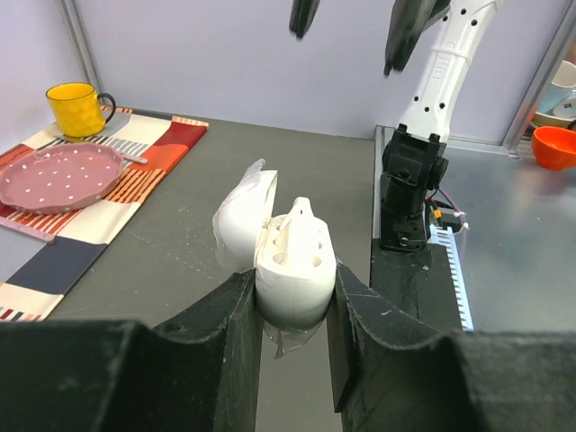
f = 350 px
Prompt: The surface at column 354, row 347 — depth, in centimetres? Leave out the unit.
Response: 6.7

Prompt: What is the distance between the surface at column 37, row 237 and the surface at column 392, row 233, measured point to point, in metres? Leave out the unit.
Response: 0.530

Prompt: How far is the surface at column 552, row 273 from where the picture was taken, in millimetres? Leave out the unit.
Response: 514

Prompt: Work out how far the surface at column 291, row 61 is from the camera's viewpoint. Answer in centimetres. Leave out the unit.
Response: 77.2

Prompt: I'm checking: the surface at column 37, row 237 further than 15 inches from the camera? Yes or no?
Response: Yes.

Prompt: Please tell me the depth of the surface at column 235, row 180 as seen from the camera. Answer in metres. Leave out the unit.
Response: 0.651

